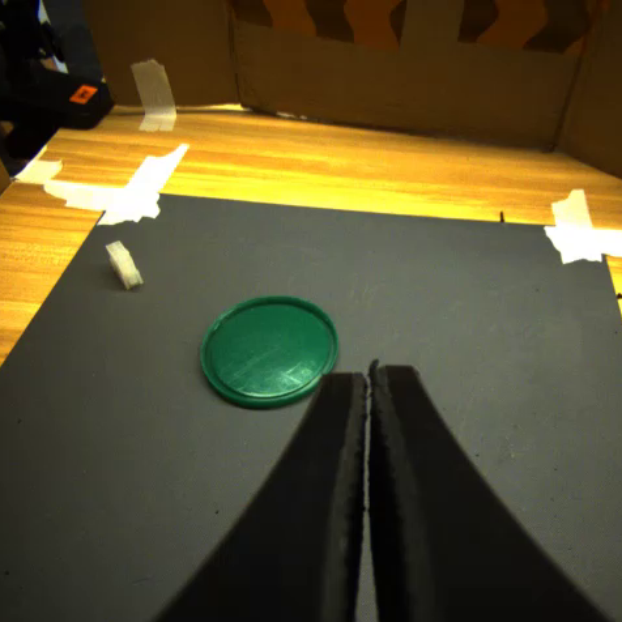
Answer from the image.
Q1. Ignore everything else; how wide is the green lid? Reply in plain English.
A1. roughly 73 millimeters

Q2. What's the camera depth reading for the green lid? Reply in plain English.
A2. Estimated at 428 millimeters.

